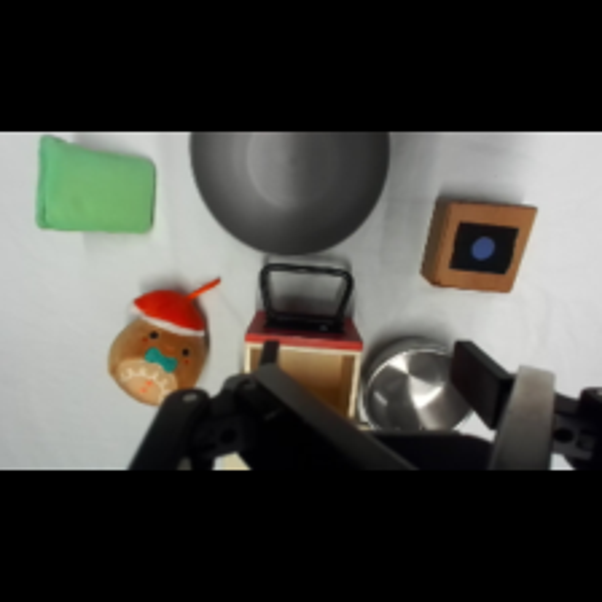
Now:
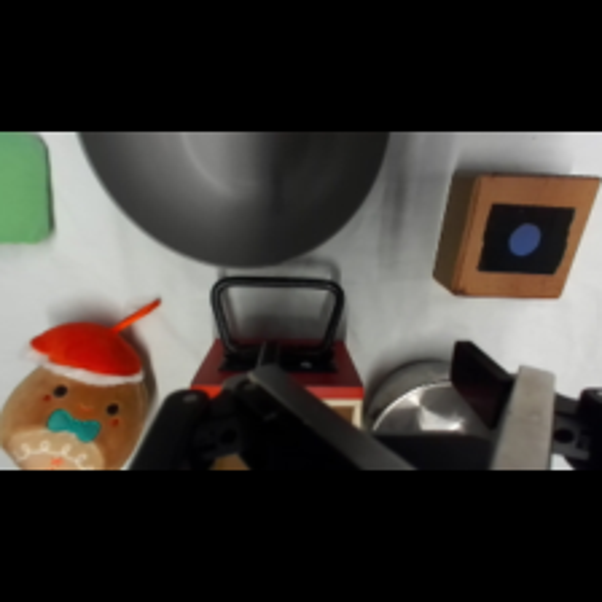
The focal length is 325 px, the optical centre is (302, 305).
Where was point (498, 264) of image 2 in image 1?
[464, 265]
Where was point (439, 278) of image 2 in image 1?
[424, 274]
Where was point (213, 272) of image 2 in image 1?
[261, 260]
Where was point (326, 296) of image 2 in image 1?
[340, 282]
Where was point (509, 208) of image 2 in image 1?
[471, 225]
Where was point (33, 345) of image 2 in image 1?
[135, 303]
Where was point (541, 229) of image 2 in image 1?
[495, 241]
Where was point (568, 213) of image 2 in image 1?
[513, 231]
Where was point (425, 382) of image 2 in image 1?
[410, 348]
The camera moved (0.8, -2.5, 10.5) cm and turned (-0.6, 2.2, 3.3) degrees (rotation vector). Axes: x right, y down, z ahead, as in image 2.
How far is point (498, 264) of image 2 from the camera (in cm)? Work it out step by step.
Same point in image 1: (464, 265)
Lens distortion: small
With the camera's turn undone = (464, 265) rotated by (0.6, -2.2, -3.3) degrees = (446, 254)
Shift in x = 446 − 498 = -52 px
Pixels from centre = 446 − 302 = 144 px
Depth = (focal length × move right − pixels from centre × move ahead) ÷ shift = (325 × 0.8 − 144 × 10.5) ÷ (-52) = (260 − 1512) ÷ (-52) = -1252 ÷ (-52) = 24.1 cm
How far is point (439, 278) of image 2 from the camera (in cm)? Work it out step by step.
Same point in image 1: (424, 274)
Lens distortion: small
With the camera's turn undone = (424, 274) rotated by (0.6, -2.2, -3.3) degrees = (408, 264)
Shift in x = 408 − 439 = -31 px
Pixels from centre = 408 − 302 = 106 px
Depth = (focal length × move right − pixels from centre × move ahead) ÷ shift = (325 × 0.8 − 106 × 10.5) ÷ (-31) = (260 − 1113) ÷ (-31) = -853 ÷ (-31) = 27.5 cm
